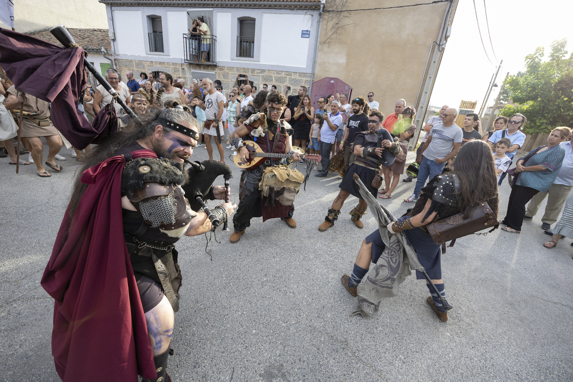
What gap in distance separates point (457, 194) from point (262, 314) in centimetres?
201

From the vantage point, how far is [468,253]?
3752 millimetres

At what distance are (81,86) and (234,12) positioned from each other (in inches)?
538

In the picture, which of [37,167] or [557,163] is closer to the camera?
[557,163]

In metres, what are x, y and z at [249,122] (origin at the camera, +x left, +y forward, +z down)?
(0.49, 3.26, -0.89)

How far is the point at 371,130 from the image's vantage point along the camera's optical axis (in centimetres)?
377

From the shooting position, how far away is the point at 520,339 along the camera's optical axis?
239cm

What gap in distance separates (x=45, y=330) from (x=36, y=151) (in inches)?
172

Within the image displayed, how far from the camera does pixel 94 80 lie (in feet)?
41.6

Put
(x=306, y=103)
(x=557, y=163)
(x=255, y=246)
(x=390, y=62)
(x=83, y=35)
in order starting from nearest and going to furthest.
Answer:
(x=255, y=246), (x=557, y=163), (x=306, y=103), (x=390, y=62), (x=83, y=35)

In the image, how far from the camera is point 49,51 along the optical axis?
1319 mm

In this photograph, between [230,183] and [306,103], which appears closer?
[230,183]

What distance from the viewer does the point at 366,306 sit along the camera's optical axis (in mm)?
2375

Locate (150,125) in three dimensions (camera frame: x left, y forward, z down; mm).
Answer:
(882, 1604, -422)

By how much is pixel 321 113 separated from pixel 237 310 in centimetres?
570

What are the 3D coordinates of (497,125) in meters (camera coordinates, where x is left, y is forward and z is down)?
(-4.62, 5.42, -1.42)

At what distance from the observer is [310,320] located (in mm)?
2348

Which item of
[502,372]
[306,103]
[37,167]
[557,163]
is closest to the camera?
[502,372]

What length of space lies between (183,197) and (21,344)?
1.90 m

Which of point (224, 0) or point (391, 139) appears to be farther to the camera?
point (224, 0)

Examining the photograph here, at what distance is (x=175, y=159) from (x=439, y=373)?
262 centimetres

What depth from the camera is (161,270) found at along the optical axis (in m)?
1.60

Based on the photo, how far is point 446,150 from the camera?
4.83 m
